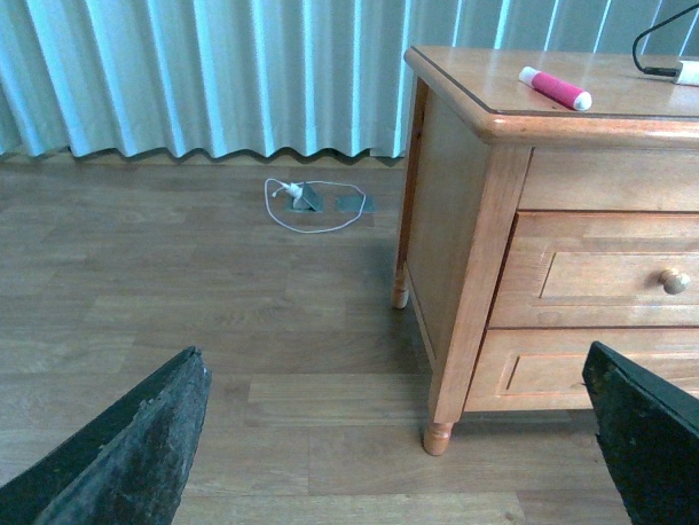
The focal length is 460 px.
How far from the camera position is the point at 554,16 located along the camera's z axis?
54.89 inches

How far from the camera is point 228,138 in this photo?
1642 millimetres

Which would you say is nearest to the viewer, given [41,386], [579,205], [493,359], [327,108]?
[579,205]

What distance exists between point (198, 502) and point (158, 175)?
4.050 ft

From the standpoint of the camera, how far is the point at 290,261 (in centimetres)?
113.4

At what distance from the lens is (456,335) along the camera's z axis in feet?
1.745

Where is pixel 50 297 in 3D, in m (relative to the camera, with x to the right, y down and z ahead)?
(-0.648, 0.076, 0.977)

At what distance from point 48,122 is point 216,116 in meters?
0.586

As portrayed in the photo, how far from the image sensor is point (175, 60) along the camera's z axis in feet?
4.887

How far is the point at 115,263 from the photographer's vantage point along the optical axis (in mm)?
1096

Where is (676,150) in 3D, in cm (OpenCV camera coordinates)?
(29.9, -10.2, 41.9)

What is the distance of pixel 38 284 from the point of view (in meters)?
1.014

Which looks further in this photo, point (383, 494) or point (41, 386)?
point (41, 386)

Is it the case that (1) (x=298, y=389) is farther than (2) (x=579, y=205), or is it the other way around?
(1) (x=298, y=389)

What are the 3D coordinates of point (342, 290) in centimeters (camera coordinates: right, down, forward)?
(-1.7, 6.4, 104.4)

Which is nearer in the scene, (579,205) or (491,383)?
(579,205)

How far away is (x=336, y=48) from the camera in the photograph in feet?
4.929

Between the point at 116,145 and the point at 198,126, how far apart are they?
1.031 feet

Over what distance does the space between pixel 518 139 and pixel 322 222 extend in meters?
0.958

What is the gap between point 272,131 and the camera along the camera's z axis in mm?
1624

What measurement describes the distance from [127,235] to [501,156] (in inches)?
42.54

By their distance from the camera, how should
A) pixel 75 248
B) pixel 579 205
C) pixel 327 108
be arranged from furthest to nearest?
pixel 327 108 > pixel 75 248 > pixel 579 205

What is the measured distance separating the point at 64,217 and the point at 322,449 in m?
1.056
